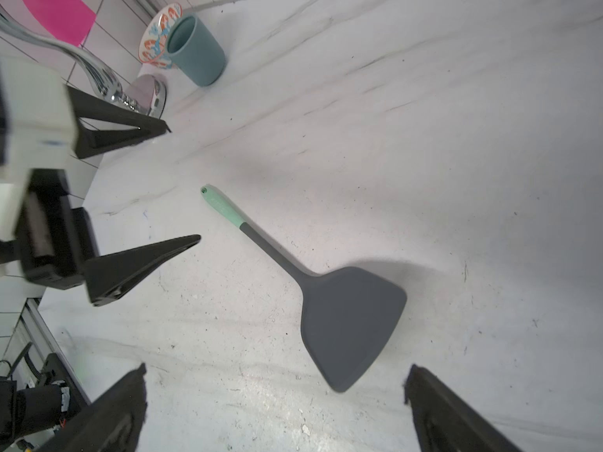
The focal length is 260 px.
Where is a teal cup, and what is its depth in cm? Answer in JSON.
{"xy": [196, 52], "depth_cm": 41.4}
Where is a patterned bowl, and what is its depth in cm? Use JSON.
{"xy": [151, 51], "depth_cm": 52.4}
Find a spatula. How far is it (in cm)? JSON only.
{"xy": [352, 305], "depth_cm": 25.0}
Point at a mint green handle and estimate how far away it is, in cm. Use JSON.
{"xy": [211, 196], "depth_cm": 39.4}
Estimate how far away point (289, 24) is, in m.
0.411
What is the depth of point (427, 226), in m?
0.248
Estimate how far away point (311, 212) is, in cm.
31.2
